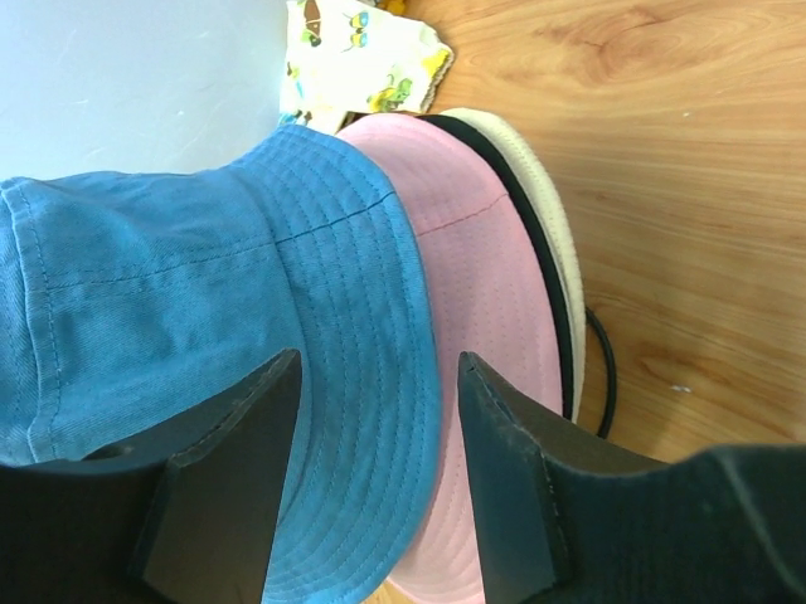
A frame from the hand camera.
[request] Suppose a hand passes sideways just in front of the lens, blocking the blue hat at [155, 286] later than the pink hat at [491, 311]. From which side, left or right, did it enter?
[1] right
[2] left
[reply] [1] right
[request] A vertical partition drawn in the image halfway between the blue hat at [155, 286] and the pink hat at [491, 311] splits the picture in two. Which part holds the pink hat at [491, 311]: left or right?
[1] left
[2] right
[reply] [2] right
